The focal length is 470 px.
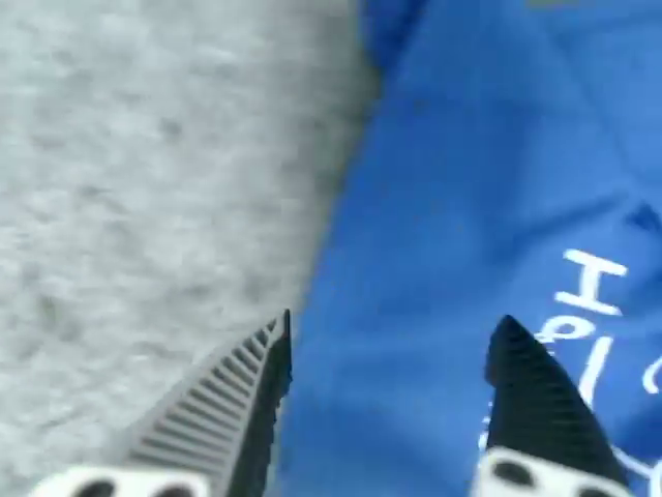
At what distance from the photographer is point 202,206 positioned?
149 millimetres

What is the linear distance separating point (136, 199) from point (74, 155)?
2.1cm

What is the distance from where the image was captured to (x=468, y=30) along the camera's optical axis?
135mm

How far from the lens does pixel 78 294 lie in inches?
6.15

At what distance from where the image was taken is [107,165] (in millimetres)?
143

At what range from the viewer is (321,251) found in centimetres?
15.6

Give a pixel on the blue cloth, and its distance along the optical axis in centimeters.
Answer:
(467, 186), 15.1 centimeters

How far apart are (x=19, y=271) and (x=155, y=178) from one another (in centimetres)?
5.6

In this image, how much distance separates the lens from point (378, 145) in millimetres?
145

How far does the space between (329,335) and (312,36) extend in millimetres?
97

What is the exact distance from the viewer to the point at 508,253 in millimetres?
159

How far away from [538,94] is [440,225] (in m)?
0.05

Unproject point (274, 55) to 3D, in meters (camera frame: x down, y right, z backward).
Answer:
(-0.056, -0.016, -0.136)

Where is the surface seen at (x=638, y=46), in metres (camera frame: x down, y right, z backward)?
(-0.060, 0.092, -0.138)

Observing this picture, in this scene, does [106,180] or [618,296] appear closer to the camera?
[106,180]

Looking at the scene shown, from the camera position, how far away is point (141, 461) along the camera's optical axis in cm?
7.7

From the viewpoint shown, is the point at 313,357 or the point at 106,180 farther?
the point at 313,357

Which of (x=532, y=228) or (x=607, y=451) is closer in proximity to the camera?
(x=607, y=451)
